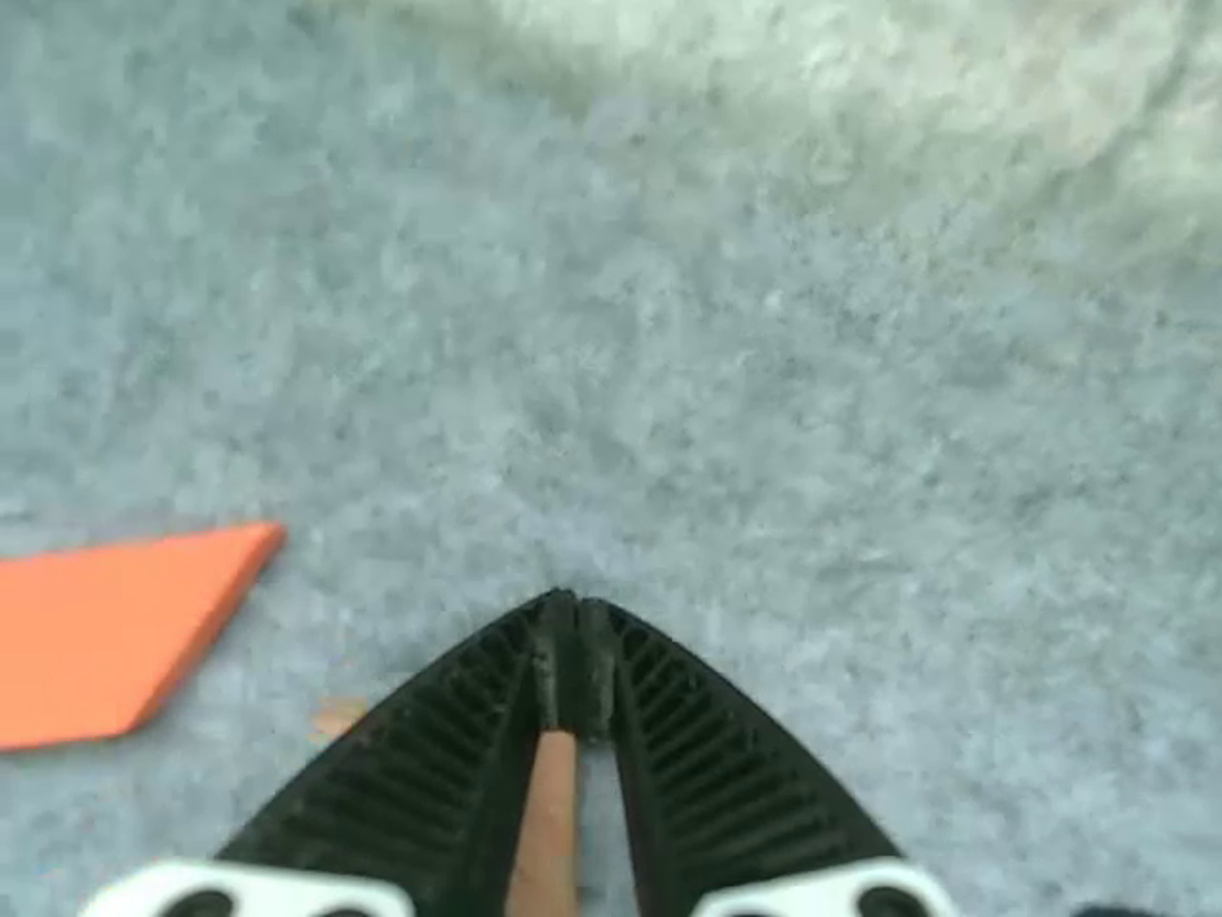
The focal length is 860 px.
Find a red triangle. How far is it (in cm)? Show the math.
Position in the image: (104, 625)
Opposite edges: (128, 544), (153, 712)
Apparent span = √((153 − 128)² + (712 − 544)²) = 170 px
Physical span ≈ 2.3 cm
Depth = focal length × physical span / apparent span = 860 × 2.3 / 170 = 11.6 cm
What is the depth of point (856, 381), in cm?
11.5
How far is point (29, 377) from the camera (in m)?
0.12
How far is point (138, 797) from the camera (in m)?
0.12
